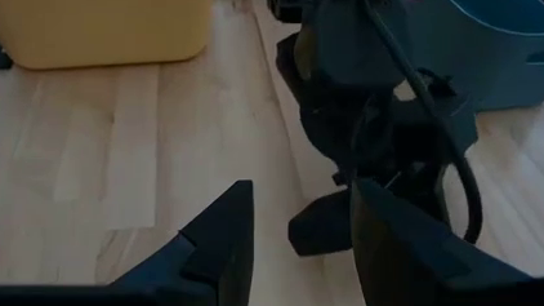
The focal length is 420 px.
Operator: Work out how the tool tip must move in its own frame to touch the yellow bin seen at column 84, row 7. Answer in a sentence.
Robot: The yellow bin seen at column 84, row 7 is 7.4 inches to the left, 0.6 inches up and 14.1 inches forward.
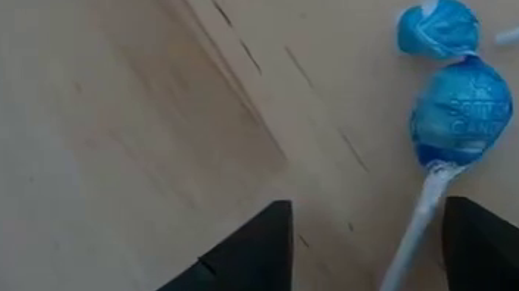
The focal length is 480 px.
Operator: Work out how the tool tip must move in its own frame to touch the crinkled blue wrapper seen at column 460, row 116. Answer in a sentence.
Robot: The crinkled blue wrapper seen at column 460, row 116 is 0.8 inches to the right, 1.0 inches up and 0.1 inches back.
